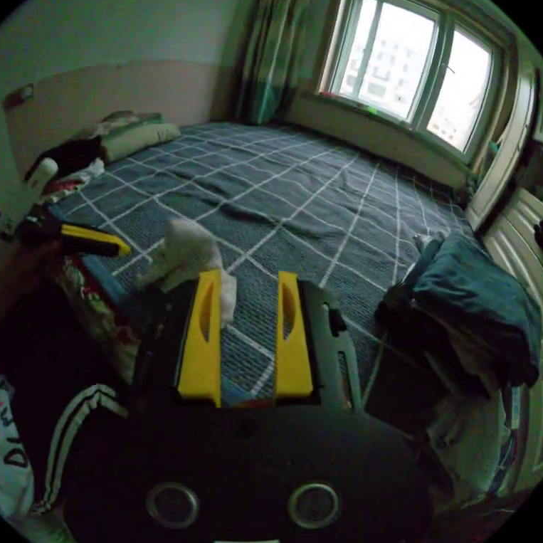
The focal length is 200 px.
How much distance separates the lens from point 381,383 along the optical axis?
365 millimetres

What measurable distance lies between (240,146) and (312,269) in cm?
100.2

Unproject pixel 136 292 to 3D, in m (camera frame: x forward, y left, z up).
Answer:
(0.366, 0.287, -0.044)

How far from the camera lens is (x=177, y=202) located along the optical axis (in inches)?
23.64

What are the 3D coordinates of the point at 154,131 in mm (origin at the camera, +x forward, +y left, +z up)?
(890, 666, 837)

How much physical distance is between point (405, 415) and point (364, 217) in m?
0.740

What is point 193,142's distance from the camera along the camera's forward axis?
106.5cm

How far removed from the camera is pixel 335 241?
645mm

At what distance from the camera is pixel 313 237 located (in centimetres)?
63.4

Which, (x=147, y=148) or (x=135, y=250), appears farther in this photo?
(x=147, y=148)

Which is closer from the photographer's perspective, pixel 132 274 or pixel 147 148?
pixel 132 274

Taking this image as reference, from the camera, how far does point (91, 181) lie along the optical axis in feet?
1.987

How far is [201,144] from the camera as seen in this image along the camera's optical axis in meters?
1.047

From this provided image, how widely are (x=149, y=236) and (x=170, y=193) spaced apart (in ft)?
0.785

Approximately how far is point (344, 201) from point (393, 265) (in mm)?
389

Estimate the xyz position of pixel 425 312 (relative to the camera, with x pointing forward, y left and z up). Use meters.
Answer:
(0.309, -0.288, -0.073)

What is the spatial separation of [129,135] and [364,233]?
1261mm

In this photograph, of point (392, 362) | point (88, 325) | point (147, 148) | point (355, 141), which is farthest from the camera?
point (355, 141)

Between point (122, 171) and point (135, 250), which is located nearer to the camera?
point (135, 250)

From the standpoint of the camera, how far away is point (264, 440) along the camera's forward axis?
0.137 ft

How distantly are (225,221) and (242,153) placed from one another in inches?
26.26

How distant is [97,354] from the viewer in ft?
0.958

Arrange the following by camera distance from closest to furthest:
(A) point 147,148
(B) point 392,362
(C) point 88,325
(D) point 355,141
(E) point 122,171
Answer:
(C) point 88,325 → (B) point 392,362 → (E) point 122,171 → (A) point 147,148 → (D) point 355,141
